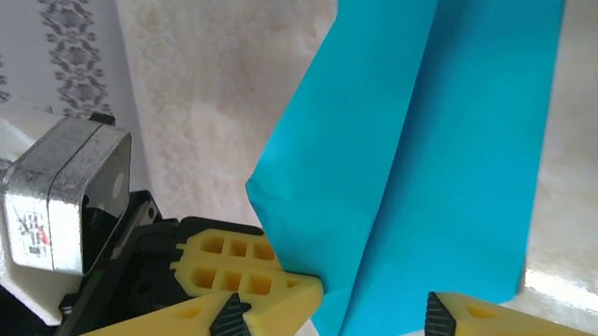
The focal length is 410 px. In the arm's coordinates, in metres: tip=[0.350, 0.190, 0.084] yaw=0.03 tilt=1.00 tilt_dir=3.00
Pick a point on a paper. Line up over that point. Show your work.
Paper: at (392, 223)
Going straight down, the gripper lands at: (519, 229)
Error right in the picture ≈ -0.053 m
Error up in the picture ≈ -0.017 m
Picture right, in the arm's axes = (cos(yaw), sin(yaw)) = (cos(0.03), sin(0.03)) = (1.000, 0.030)
Picture up, in the arm's axes = (-sin(yaw), cos(yaw)) = (-0.030, 1.000)
Move = error right · picture right + error up · picture up = -0.053 · (1.000, 0.030) + (-0.017) · (-0.030, 1.000) = (-0.052, -0.019) m
New position = tip + move = (0.350, 0.190) + (-0.052, -0.019) = (0.298, 0.171) m
Length of the move = √((-0.052)² + (-0.019)²) = 0.055 m
Lined up to begin with (within 0.02 m)? 0.055 ≥ 0.02, so no
